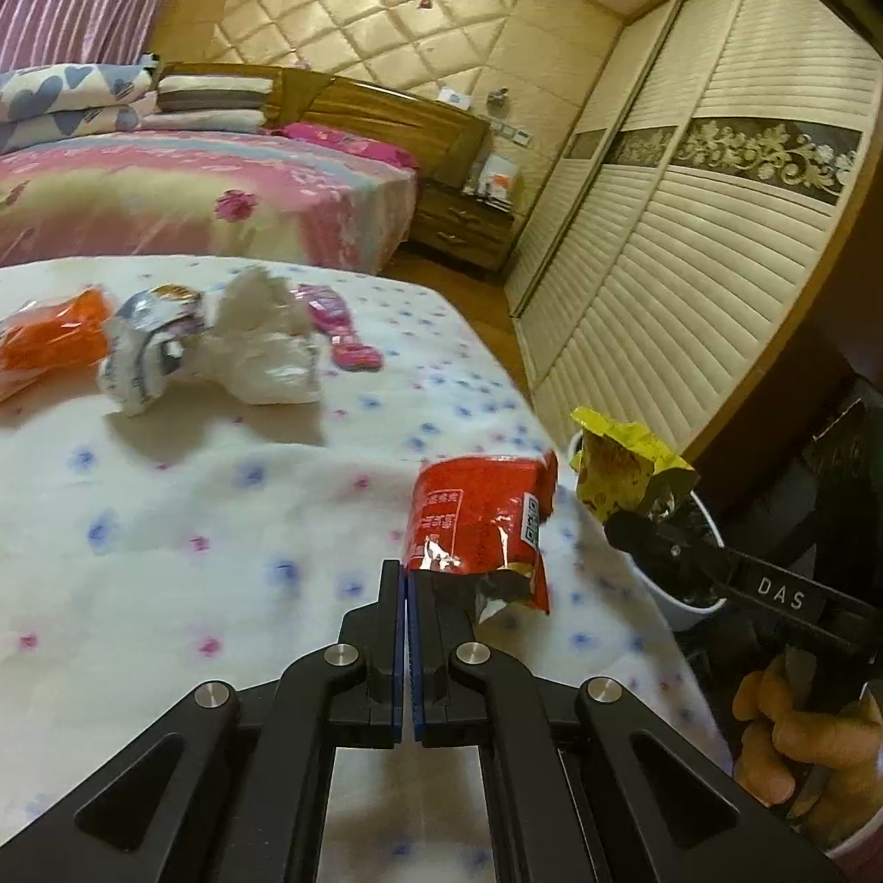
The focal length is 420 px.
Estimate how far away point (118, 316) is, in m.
0.15
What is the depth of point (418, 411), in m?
0.25
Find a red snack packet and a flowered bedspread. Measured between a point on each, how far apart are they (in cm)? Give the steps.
Red snack packet: pixel (477, 524), depth ~ 12.6 cm
Flowered bedspread: pixel (60, 544), depth ~ 11.9 cm
Gap in the image plane ~ 15.6 cm
Depth gap = 12.6 - 11.9 = 0.7 cm
Straight-line distance = sqrt(gap in the image plane**2 + depth gap**2) = sqrt(15.6**2 + 0.7**2) = 15.6 cm
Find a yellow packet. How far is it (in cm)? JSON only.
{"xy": [623, 469], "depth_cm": 17.4}
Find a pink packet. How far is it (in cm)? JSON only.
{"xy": [341, 329], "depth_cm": 28.0}
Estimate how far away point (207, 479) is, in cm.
16.7
